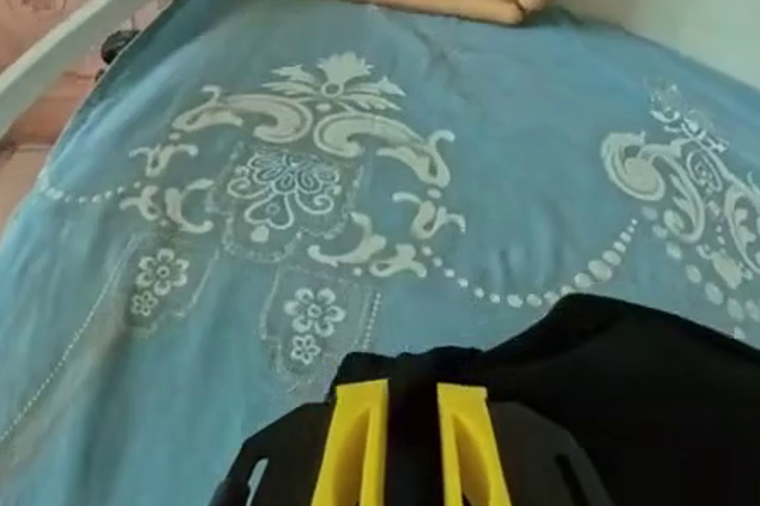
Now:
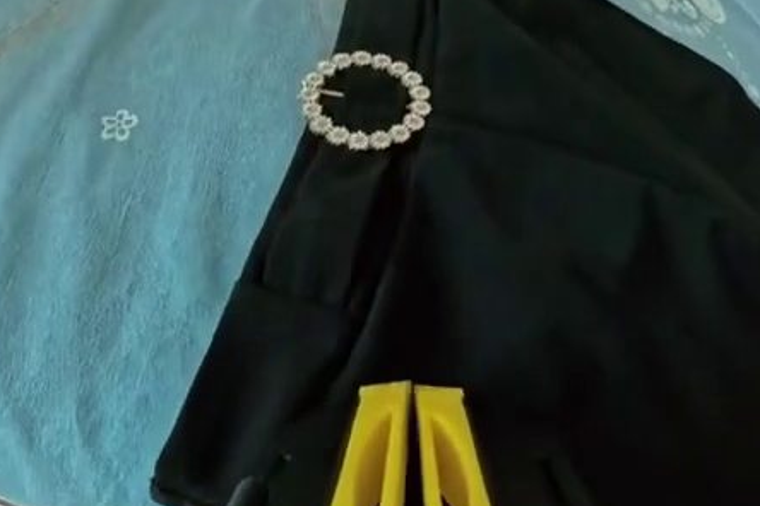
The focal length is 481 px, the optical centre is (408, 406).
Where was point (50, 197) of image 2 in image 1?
out of view
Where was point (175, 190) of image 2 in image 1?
out of view
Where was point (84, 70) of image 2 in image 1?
out of view
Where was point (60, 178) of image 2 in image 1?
out of view
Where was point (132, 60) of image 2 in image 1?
out of view
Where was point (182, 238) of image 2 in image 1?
out of view
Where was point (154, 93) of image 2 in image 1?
out of view
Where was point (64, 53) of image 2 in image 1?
out of view
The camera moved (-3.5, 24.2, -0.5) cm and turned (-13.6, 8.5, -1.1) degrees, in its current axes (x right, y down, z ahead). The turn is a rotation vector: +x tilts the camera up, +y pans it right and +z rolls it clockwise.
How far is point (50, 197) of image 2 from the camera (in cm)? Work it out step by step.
In image 1: out of view, so can't triangulate
Estimated depth ≈ 20.3 cm
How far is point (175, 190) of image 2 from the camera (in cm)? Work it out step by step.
In image 1: out of view, so can't triangulate
Estimated depth ≈ 22.3 cm
